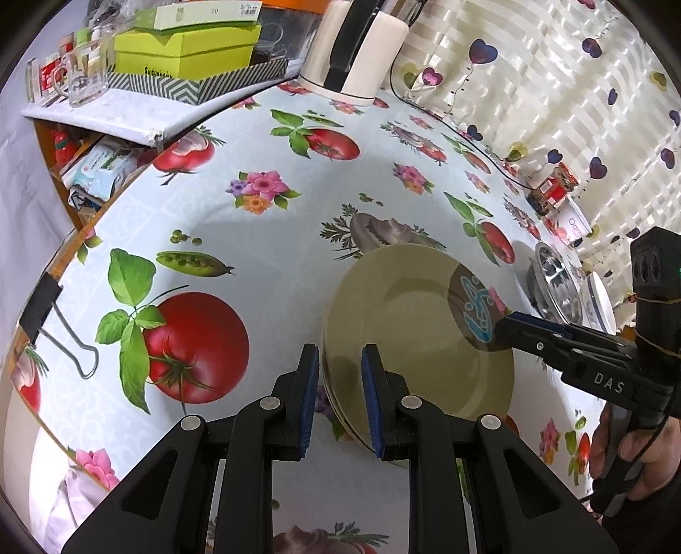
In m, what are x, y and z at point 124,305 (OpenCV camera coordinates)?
(-0.136, 0.012, 0.125)

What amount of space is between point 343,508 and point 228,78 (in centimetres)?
46.5

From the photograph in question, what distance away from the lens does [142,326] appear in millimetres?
125

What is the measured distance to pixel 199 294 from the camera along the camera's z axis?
0.486ft

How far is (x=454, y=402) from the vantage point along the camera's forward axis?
14.9cm

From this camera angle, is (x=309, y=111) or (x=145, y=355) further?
(x=309, y=111)

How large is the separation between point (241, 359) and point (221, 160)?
17.9cm

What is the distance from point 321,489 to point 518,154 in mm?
751

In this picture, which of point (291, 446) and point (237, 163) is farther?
point (237, 163)

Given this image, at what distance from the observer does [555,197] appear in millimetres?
409

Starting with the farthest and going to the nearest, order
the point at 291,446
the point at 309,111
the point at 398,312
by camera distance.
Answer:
the point at 309,111, the point at 398,312, the point at 291,446

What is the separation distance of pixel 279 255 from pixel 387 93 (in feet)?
1.78

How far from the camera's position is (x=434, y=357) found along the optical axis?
16.0cm

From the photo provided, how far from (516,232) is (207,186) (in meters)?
0.43

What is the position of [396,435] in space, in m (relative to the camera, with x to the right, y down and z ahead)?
(0.017, 0.044, 0.067)

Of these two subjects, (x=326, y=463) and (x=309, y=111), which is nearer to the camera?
(x=326, y=463)

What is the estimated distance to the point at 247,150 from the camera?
0.728 feet

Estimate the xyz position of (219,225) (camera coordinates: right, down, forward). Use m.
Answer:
(-0.087, -0.044, 0.175)

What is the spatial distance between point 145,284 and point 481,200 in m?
0.42

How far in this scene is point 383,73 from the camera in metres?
0.33

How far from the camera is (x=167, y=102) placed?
0.759 ft

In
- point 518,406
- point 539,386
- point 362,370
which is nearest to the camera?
point 362,370

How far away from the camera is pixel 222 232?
0.568 feet
